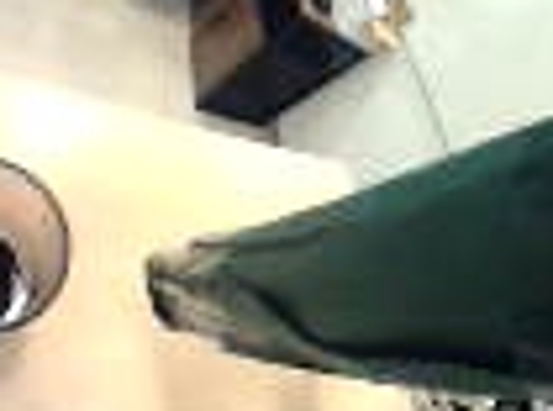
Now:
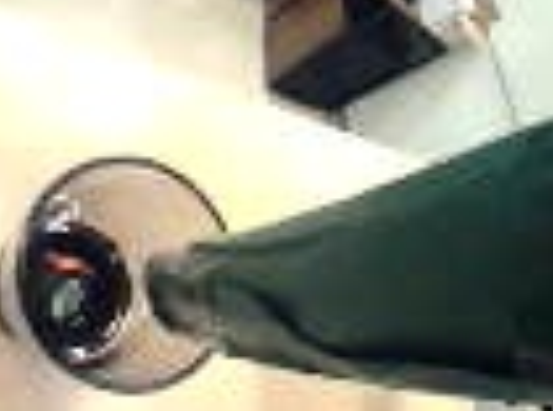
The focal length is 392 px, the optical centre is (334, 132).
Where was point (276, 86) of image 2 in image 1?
[205, 106]
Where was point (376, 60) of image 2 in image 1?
[297, 71]
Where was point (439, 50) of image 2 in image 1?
[357, 55]
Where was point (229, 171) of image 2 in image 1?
[123, 183]
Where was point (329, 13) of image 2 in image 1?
[247, 29]
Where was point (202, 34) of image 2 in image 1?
[128, 60]
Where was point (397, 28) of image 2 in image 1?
[315, 39]
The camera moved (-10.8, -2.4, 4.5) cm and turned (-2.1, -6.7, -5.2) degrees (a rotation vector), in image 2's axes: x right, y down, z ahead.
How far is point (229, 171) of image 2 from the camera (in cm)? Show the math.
Match in image 1: (123, 183)
Lens distortion: too large to triangulate
Depth by eye ~ 53.5 cm
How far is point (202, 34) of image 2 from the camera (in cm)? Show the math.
Match in image 1: (128, 60)
Lens distortion: too large to triangulate
Depth by eye ~ 159.5 cm
